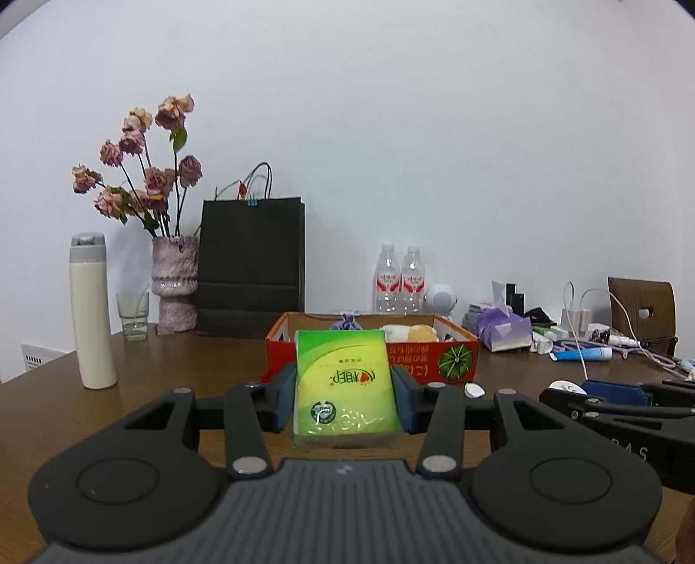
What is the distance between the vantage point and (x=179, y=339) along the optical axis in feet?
2.195

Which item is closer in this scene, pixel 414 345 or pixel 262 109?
pixel 414 345

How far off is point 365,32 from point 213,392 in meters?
1.019

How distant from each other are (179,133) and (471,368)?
2.292 feet

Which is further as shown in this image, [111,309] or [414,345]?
[111,309]

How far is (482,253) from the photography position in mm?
837

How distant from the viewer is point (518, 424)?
7.2 cm

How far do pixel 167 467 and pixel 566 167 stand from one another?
1150 mm

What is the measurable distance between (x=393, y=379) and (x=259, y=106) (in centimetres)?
88.2

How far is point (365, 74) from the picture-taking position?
2.528 ft

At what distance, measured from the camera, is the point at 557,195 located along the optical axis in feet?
2.698

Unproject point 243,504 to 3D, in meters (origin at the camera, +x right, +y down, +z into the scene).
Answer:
(-0.018, 0.038, 0.046)

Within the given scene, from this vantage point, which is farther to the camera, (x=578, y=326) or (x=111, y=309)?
(x=111, y=309)

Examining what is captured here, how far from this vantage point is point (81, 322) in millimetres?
343

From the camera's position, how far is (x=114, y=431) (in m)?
0.060

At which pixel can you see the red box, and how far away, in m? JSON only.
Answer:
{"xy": [452, 358], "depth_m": 0.467}

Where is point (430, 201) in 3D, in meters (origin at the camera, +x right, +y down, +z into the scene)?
(0.222, -0.237, 0.818)

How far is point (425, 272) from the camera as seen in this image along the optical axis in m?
0.839
